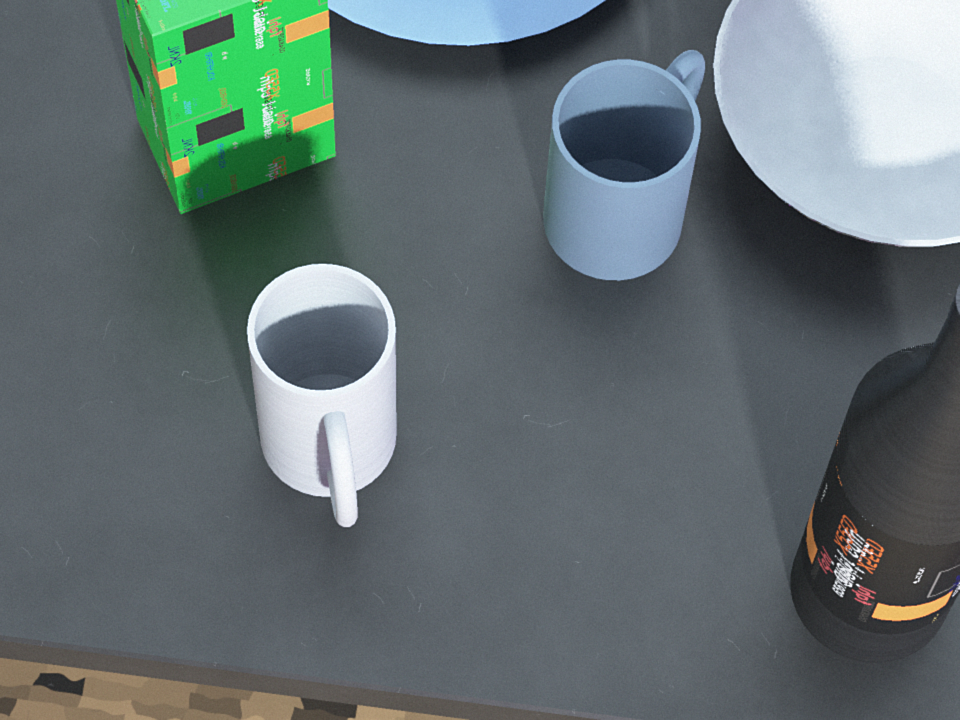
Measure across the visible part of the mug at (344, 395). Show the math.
True size: about 6.4 cm
Opposite edges: (255, 395), (395, 395)
Size in the image = 395 - 255 = 140 px
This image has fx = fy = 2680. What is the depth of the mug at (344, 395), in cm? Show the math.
Depth = focal length * true size / size in the image = 2680 * 6.4 / 140 = 122.5 cm
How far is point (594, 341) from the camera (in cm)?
132.3
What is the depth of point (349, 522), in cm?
122.1
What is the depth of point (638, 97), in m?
1.31
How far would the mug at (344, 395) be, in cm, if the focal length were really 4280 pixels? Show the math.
Depth = focal length * true size / size in the image = 4280 * 6.4 / 140 = 195.7 cm
